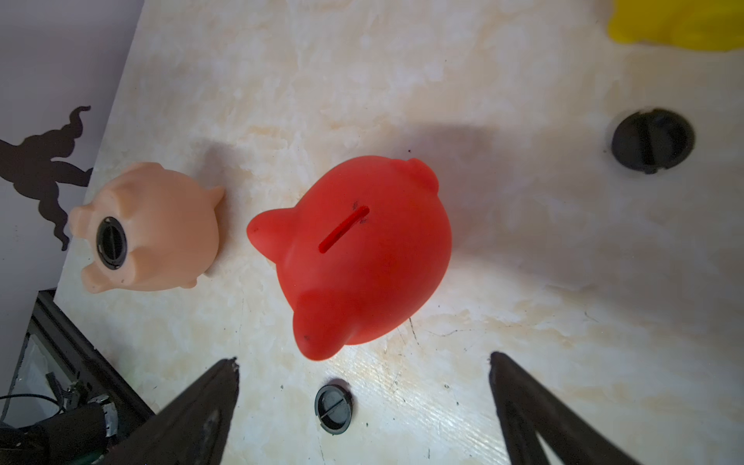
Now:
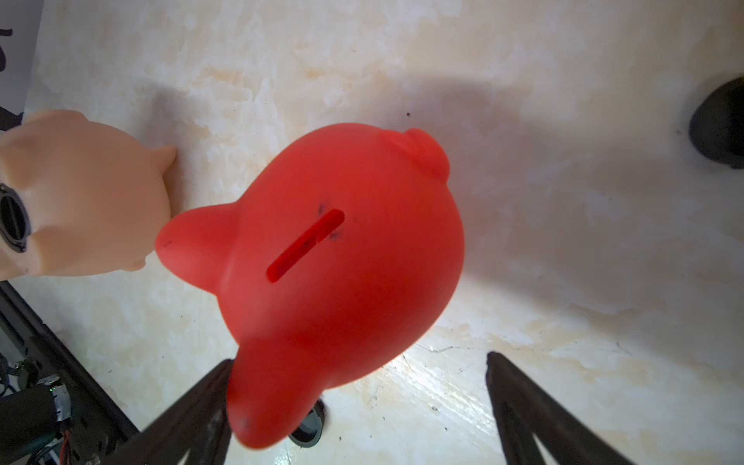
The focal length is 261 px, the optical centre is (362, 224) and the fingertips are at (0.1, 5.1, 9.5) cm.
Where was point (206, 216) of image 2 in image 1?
[277, 215]
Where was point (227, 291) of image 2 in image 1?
[289, 264]
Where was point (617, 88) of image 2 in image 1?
[558, 124]
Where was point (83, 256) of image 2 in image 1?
[162, 270]
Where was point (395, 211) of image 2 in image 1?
[405, 207]
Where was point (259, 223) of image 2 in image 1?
[311, 218]
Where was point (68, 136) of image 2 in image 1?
[155, 181]
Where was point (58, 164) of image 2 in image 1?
[149, 200]
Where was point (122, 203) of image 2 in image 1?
[189, 229]
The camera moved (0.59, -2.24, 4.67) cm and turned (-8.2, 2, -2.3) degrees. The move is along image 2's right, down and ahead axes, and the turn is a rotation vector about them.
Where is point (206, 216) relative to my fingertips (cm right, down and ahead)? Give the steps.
Same point in image 1: (277, 215)
Lens distortion: small
Corrected for the turn = (277, 215) rotated by (8.2, -2, 2.3) degrees = (267, 173)
Parallax in x = 267 - 206 = 61 px
Pixels from centre = 267 - 362 = -95 px
Depth = (focal length * move right - pixels from centre * move ahead) / parallax = (261 * 0.59 - (-95) * 4.67) / 61 = (153.99 - (-443.65)) / 61 = 597.64 / 61 = 9.8 cm
Right of the camera = (x - centre x) * depth / focal length = (206 - 362) * 9.8 / 261 = -5.9 cm
Down from the camera = (y - centre y) * depth / focal length = (216 - 224) * 9.8 / 261 = -0.3 cm
Offset = (right, down, depth) - fingertips = (-5.9, -0.3, 9.8) - (0.1, 5.1, 9.5) = (-6.0, -5.4, 0.3) cm
If I closed now, would that point be between the fingertips? no
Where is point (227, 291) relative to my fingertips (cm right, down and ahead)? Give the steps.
Same point in image 1: (289, 264)
Lens distortion: small
Corrected for the turn = (289, 264) rotated by (8.2, -2, 2.3) degrees = (279, 223)
Parallax in y = 223 - 291 = -68 px
Pixels from centre = 223 - 224 = -1 px
Depth = (focal length * move down - pixels from centre * move ahead) / parallax = (261 * (-2.24) - (-1) * 4.67) / (-68) = (-584.64 - (-4.67)) / (-68) = -579.97 / (-68) = 8.5 cm
Right of the camera = (x - centre x) * depth / focal length = (227 - 362) * 8.5 / 261 = -4.4 cm
Down from the camera = (y - centre y) * depth / focal length = (291 - 224) * 8.5 / 261 = 2.2 cm
Offset = (right, down, depth) - fingertips = (-4.4, 2.2, 8.5) - (0.1, 5.1, 9.5) = (-4.5, -2.9, -1.0) cm
If I closed now, would that point be between the fingertips? no
